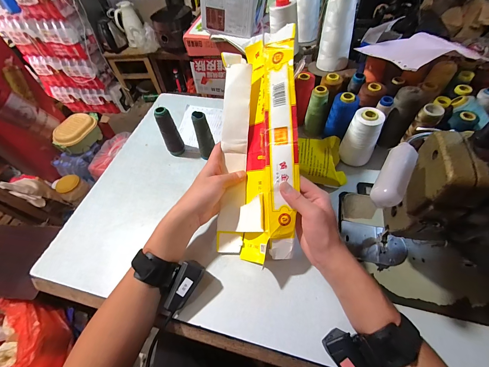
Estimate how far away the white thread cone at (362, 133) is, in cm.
43.6
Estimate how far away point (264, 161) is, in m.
0.33
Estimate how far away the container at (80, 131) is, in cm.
128.2
